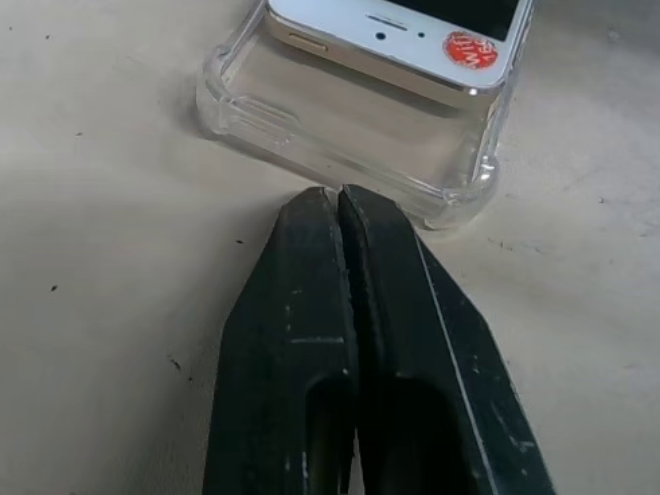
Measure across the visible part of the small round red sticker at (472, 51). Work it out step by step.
Actual size ~ 1.1 cm
Edges: (444, 42), (496, 60)
Size in the image = sqrt((496 - 444)**2 + (60 - 42)**2) = 55 px
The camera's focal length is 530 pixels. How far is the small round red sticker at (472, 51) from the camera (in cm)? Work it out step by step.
Depth = focal length * actual size / size in the image = 530 * 1.1 / 55 = 10.6 cm
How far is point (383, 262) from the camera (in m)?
0.071
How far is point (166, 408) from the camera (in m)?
0.079
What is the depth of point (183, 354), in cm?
8.4
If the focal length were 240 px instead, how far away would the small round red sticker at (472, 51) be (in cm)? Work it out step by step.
Depth = focal length * actual size / size in the image = 240 * 1.1 / 55 = 4.8 cm
